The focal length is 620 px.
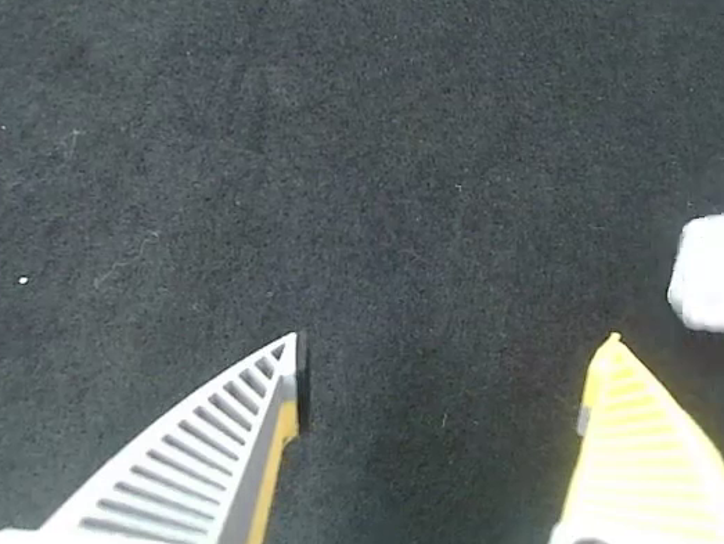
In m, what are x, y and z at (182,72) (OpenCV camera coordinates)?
(-0.069, -0.076, 0.236)

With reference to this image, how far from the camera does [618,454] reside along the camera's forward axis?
0.097 metres

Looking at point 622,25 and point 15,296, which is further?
point 622,25

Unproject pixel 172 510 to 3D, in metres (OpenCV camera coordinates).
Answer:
(-0.026, 0.033, 0.087)

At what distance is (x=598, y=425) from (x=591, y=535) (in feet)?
0.108

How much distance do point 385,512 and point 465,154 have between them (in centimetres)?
12.7

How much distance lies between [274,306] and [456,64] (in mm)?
124

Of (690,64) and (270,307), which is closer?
(270,307)

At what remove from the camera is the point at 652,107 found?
248 mm

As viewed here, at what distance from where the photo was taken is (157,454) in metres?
0.097

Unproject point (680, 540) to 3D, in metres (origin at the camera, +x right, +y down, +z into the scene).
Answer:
(0.039, 0.033, 0.078)

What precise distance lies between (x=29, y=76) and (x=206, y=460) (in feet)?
0.640

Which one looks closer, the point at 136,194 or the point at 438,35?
the point at 136,194

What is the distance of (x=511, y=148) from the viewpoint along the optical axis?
0.769 ft

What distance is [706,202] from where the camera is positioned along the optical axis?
0.759ft

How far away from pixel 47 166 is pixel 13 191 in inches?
0.55

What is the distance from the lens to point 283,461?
186mm

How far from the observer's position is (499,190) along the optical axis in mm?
227

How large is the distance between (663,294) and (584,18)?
0.408 ft

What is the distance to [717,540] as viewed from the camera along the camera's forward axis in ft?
0.250

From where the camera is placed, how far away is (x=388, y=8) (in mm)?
257
